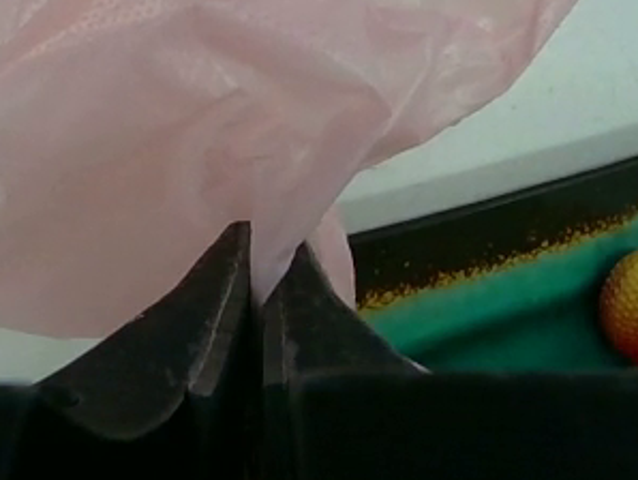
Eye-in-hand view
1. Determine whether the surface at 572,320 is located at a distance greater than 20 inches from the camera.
no
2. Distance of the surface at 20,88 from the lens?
Estimated at 8 inches.
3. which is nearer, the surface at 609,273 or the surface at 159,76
Should be the surface at 159,76.
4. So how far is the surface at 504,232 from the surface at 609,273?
Approximately 2 inches.
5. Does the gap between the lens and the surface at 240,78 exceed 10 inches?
no
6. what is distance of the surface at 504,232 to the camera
I'd estimate 11 inches.
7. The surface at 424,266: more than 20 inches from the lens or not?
no
